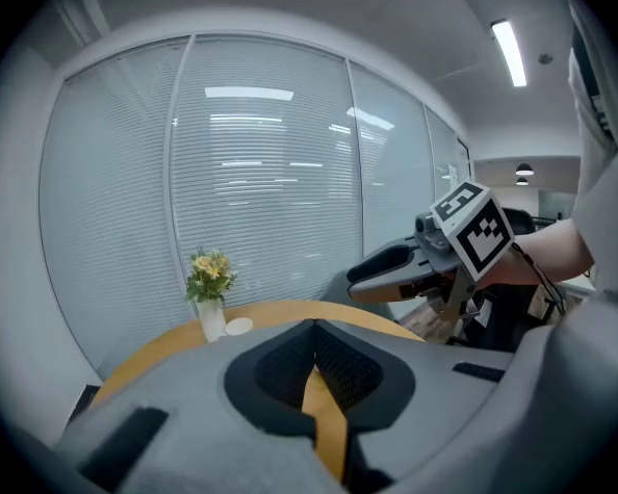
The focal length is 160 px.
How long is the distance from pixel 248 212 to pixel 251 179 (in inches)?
6.47

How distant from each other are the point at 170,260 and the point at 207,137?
614 millimetres

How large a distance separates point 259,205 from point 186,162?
0.412 meters

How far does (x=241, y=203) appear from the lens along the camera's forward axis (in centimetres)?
70.6

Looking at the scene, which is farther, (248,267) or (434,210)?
(248,267)

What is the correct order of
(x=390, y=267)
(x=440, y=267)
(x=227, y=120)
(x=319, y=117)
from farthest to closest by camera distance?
(x=319, y=117), (x=227, y=120), (x=390, y=267), (x=440, y=267)

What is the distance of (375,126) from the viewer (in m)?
0.934

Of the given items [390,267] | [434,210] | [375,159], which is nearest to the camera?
[434,210]

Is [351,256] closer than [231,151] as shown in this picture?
No

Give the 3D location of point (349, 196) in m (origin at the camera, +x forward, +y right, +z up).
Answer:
(0.936, 0.251, 0.320)

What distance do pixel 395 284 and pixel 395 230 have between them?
1198 mm

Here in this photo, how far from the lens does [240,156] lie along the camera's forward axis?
0.660 m

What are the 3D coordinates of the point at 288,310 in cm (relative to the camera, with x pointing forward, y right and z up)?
(64.7, -8.8, -27.4)

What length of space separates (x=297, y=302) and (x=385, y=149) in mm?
1223

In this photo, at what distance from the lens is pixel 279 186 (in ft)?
2.497

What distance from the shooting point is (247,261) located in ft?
2.503

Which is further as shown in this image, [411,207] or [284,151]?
[411,207]

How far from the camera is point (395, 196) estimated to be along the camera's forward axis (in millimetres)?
1111

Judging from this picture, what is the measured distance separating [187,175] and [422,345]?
2.922 ft

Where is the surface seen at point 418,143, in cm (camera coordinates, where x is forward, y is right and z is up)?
(116.8, 107.6, 101.9)

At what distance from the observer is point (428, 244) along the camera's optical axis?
6.20 inches

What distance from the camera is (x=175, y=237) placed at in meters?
0.605

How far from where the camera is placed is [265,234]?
30.60 inches
